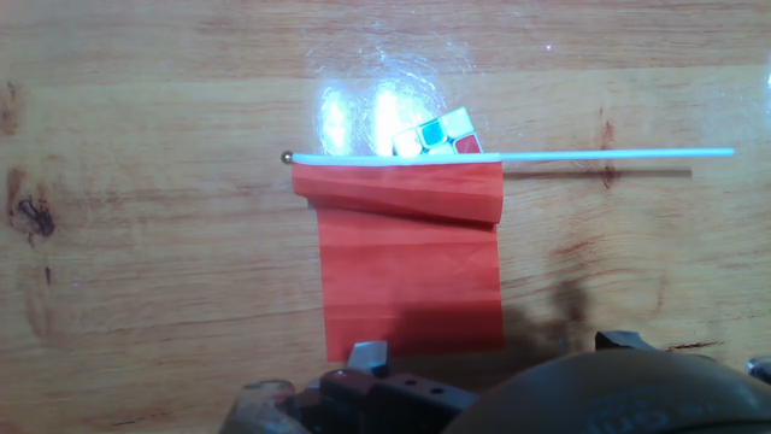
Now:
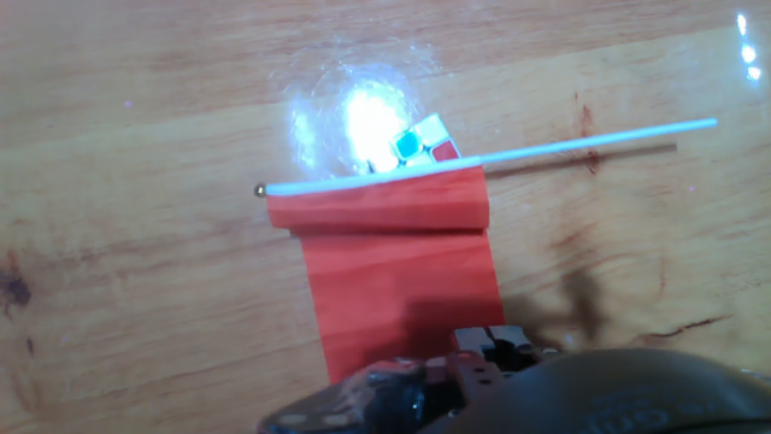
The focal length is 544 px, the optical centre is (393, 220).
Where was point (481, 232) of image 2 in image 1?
[491, 228]
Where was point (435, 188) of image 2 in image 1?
[453, 178]
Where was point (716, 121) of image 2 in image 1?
[733, 151]
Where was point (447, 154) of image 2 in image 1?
[469, 148]
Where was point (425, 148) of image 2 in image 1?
[449, 139]
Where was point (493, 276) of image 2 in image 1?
[496, 273]
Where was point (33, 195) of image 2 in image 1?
[69, 134]
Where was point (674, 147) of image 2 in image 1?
[689, 173]
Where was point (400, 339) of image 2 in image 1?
[398, 320]
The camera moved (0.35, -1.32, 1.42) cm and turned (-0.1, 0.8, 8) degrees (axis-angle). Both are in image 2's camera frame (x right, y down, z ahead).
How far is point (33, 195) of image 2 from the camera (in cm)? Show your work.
Match in image 1: (69, 134)
Lens distortion: small
Without the rotation = (69, 134) rotated by (0.1, -0.8, -8) degrees = (50, 179)
Parallax in x = 50 - 33 = 17 px
Pixels from centre = 50 - 393 = -343 px
Depth = (focal length * move right - pixels from centre * move ahead) / parallax = (544 * 0.35 - (-343) * 1.42) / 17 = (190.4 - (-487.06)) / 17 = 677.46 / 17 = 39.9 cm
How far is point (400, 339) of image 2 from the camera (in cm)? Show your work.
Match in image 1: (398, 320)
Lens distortion: small
Without the rotation = (398, 320) rotated by (0.1, -0.8, -8) degrees = (404, 318)
Parallax in y = 318 - 339 = -21 px
Pixels from centre = 318 - 220 = 98 px
Depth = (focal length * move down - pixels from centre * move ahead) / parallax = (544 * (-1.32) - 98 * 1.42) / (-21) = (-718.08 - 139.16) / (-21) = -857.24 / (-21) = 40.8 cm
